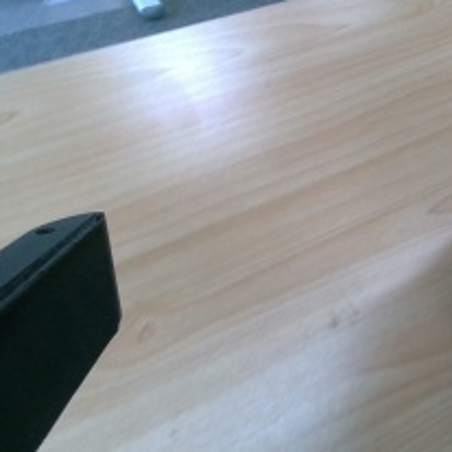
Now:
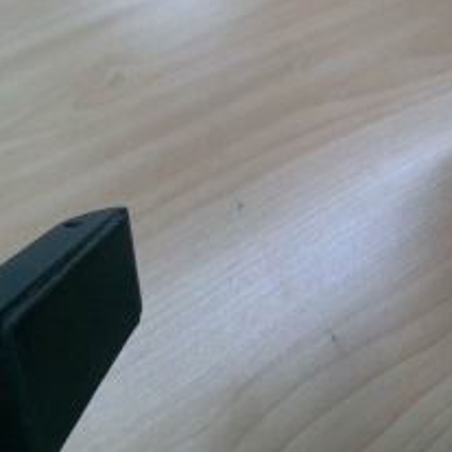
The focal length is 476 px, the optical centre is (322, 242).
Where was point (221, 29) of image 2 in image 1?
[262, 274]
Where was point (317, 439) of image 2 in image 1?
out of view
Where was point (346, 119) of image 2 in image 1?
[397, 391]
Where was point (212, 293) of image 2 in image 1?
out of view
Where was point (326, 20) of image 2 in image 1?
[372, 266]
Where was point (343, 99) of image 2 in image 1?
[394, 365]
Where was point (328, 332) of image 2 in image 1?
out of view
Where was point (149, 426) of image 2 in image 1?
out of view
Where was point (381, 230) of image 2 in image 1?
out of view
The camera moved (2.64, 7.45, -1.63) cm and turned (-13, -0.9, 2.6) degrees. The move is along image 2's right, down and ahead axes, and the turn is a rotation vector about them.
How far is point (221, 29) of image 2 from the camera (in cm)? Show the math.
Same point in image 1: (262, 274)
Lens distortion: small
Corrected for the turn = (262, 274) rotated by (13, 0.9, -2.6) degrees = (268, 168)
Shift in y = 168 - 29 = 139 px
Pixels from centre = 168 - 242 = -74 px
Depth = (focal length * move down - pixels from centre * move ahead) / shift = (476 * 7.45 - (-74) * (-1.63)) / 139 = (3546.2 - 120.62) / 139 = 3425.58 / 139 = 24.6 cm
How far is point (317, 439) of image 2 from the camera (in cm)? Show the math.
Same point in image 1: out of view, so can't triangulate
Depth by eye ≈ 17.9 cm
